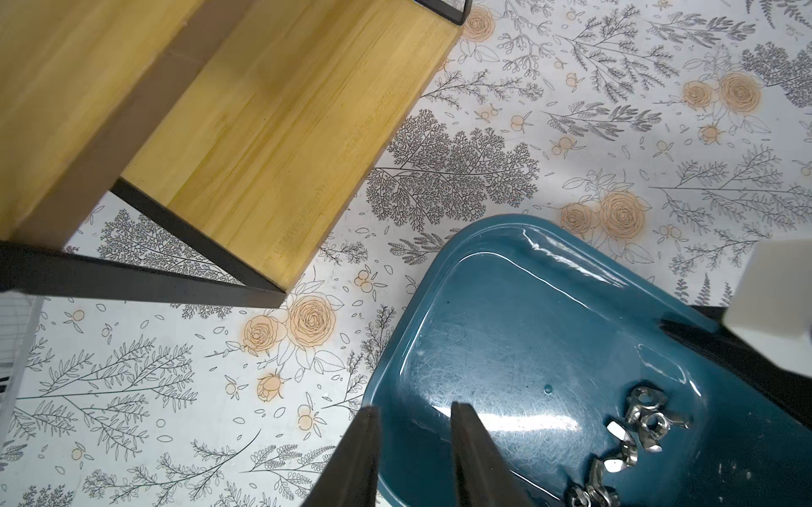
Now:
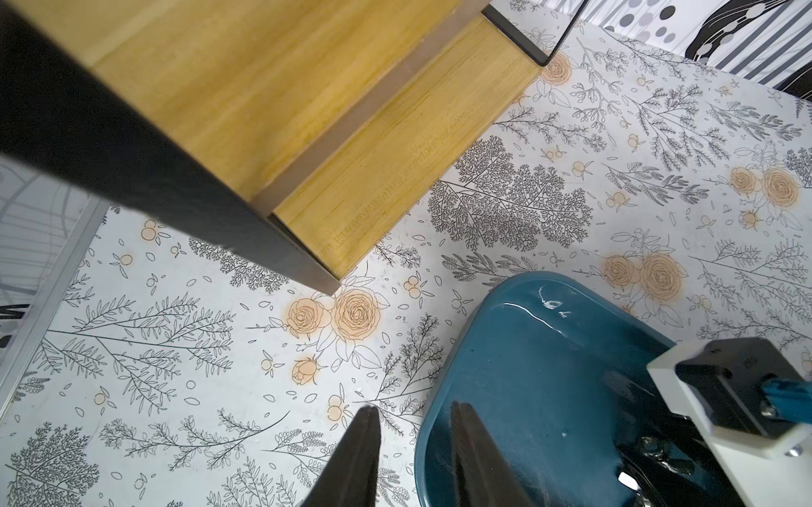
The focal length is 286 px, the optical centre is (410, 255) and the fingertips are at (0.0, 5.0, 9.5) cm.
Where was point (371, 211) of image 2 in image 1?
[307, 215]
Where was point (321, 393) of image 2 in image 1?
[289, 405]
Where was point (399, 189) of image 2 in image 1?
[332, 186]
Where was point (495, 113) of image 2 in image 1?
[418, 85]
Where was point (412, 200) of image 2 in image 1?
[348, 194]
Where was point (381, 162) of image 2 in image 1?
[309, 163]
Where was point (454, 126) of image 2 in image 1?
[377, 109]
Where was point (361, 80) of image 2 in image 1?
[117, 82]
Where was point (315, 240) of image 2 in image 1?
[255, 256]
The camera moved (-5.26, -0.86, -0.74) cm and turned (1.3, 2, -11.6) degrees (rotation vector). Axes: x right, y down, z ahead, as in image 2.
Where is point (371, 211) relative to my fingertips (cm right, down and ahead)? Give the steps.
Same point in image 1: (307, 215)
Lens distortion: small
Without the rotation = (307, 215) rotated by (-1.3, -2, 11.6) degrees = (306, 200)
Disparity in x = 306 − 371 = -65 px
Pixels from centre = 306 − 410 = -104 px
Depth = (focal length × move right − pixels from centre × move ahead) / disparity = (286 × (-5.26) − (-104) × (-0.74)) / (-65) = (-1504.36 − 76.96) / (-65) = -1581.32 / (-65) = 24.3 cm
Right of the camera ≈ -3.3 cm
Down from the camera ≈ -3.4 cm
From the fingertips = (right, down, depth) − fingertips = (-3.3, -3.4, 24.3) − (0.0, 5.0, 9.5) = (-3.3, -8.4, 14.8) cm
Is that point where the fingertips would close? no
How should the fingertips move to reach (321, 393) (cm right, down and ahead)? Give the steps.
Same point in image 1: (289, 405)
Lens distortion: small
Without the rotation = (289, 405) rotated by (-1.3, -2, 11.6) degrees = (246, 387)
Disparity in x = 246 − 321 = -75 px
Pixels from centre = 246 − 410 = -164 px
Depth = (focal length × move right − pixels from centre × move ahead) / disparity = (286 × (-5.26) − (-164) × (-0.74)) / (-75) = (-1504.36 − 121.36) / (-75) = -1625.72 / (-75) = 21.7 cm
Right of the camera ≈ -6.7 cm
Down from the camera ≈ 9.8 cm
From the fingertips = (right, down, depth) − fingertips = (-6.7, 9.8, 21.7) − (0.0, 5.0, 9.5) = (-6.7, 4.8, 12.2) cm
Is that point where the fingertips would close? no
